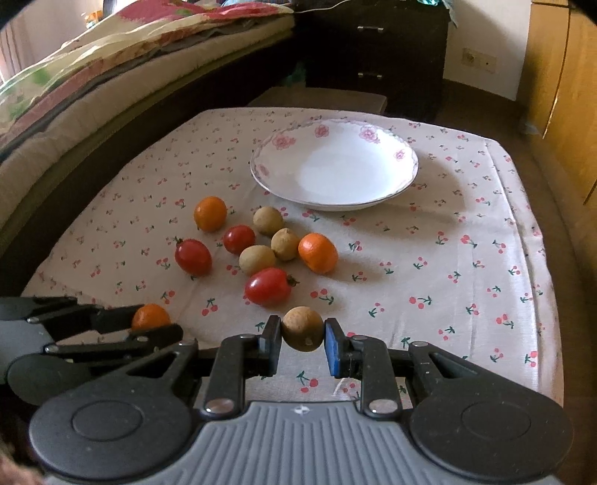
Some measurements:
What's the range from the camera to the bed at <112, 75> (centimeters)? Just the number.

31.7

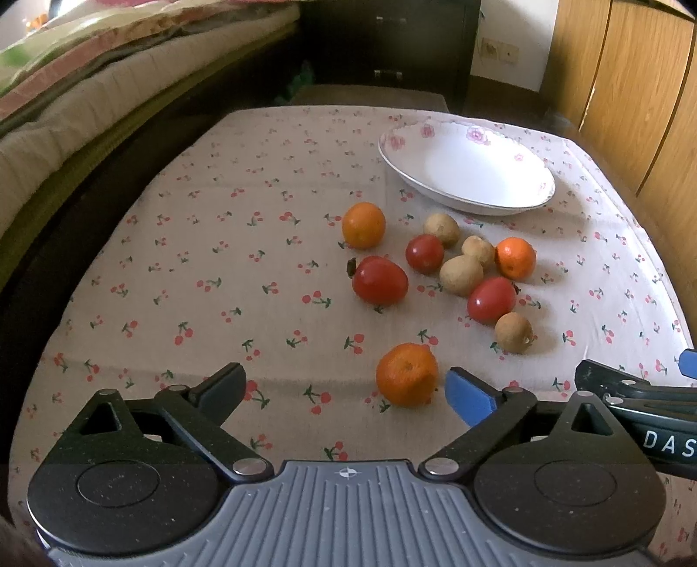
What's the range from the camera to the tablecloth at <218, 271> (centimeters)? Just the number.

23.4

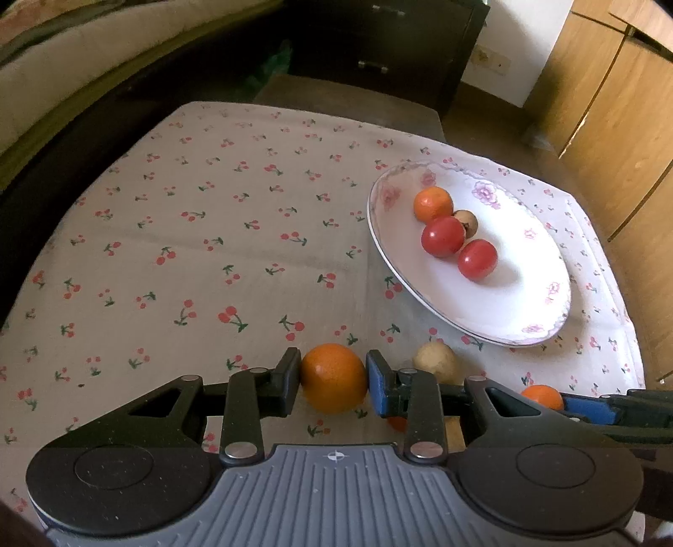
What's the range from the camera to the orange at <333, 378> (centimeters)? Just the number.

13.6

